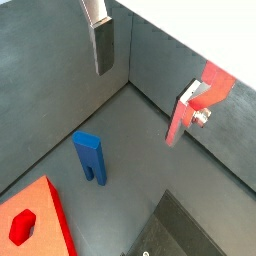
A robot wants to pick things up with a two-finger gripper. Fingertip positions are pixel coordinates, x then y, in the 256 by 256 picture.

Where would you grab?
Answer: [[72, 147], [107, 164]]

